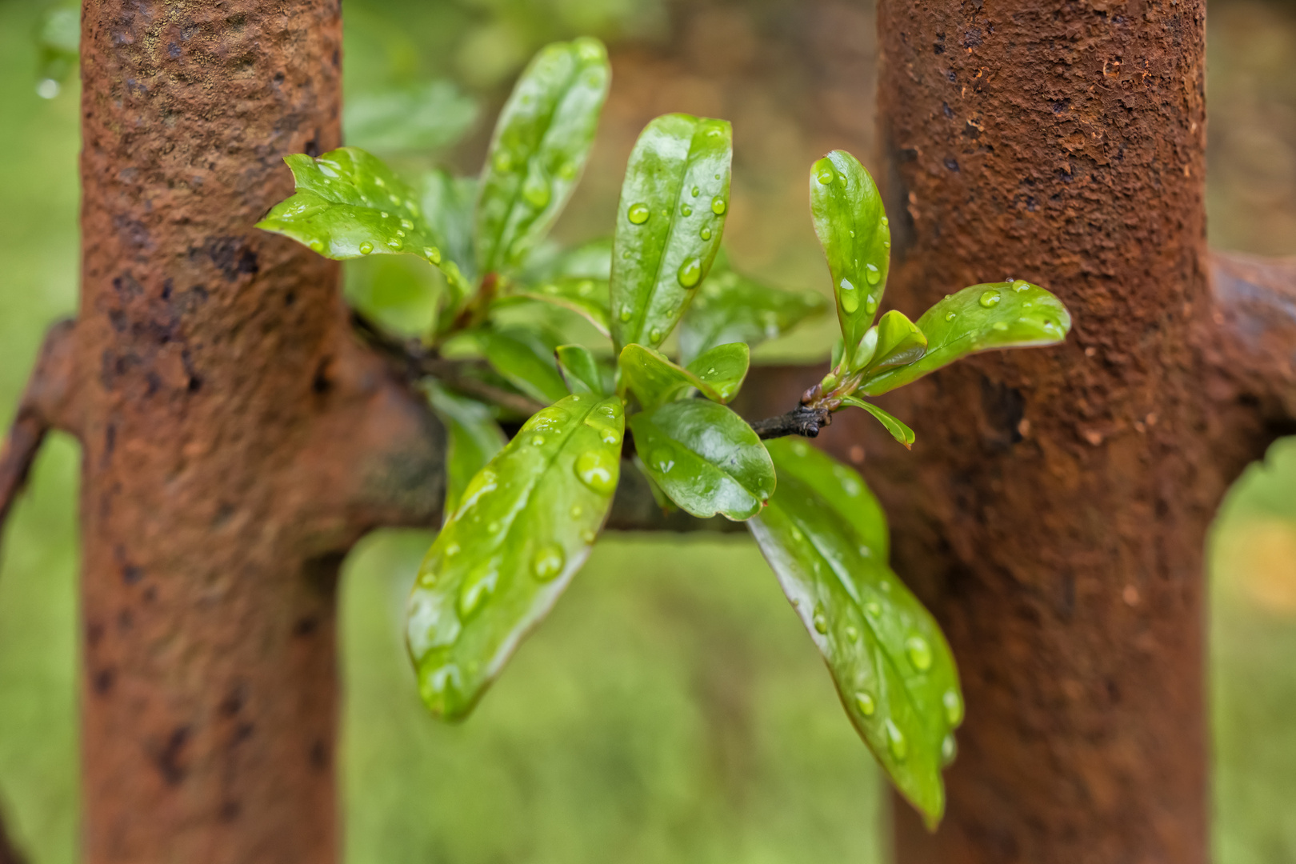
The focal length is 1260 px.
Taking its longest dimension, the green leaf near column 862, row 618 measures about 0.039 m.
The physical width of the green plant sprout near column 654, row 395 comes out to 0.077 m.
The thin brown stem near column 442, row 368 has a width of 0.003 m.
